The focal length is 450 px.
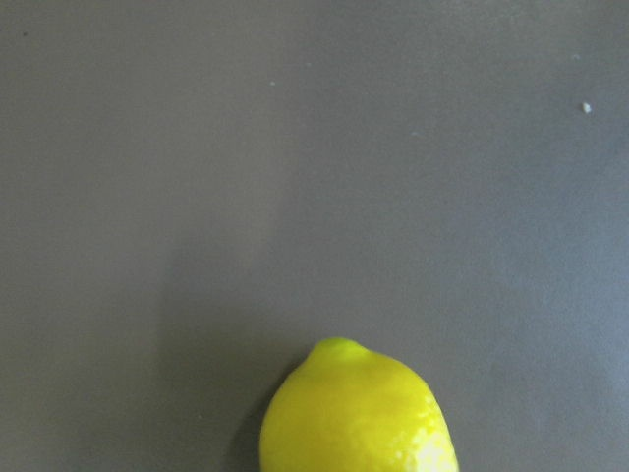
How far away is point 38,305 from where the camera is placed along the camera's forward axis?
0.18m

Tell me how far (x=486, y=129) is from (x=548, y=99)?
0.084ft

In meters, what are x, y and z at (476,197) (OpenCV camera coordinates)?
(0.061, -0.014, 0.174)

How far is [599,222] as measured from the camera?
0.17 metres

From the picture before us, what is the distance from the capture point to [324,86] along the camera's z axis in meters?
0.17

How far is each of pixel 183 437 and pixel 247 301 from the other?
0.199 feet

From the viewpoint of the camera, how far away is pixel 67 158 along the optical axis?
0.568 feet

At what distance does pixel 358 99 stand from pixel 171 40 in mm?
73

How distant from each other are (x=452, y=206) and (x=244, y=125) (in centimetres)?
8.5

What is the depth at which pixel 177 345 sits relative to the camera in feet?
0.58

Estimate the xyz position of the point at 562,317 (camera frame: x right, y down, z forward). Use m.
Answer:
(0.096, 0.032, 0.177)

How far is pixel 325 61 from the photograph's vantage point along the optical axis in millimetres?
171

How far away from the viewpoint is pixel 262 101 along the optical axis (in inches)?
6.76

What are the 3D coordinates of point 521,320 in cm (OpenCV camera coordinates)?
(8.0, 3.3, 17.7)

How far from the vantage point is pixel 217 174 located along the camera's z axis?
17.4 cm

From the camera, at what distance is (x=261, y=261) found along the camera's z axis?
17.6cm

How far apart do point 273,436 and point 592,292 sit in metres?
0.13

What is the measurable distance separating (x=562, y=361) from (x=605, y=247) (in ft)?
0.16
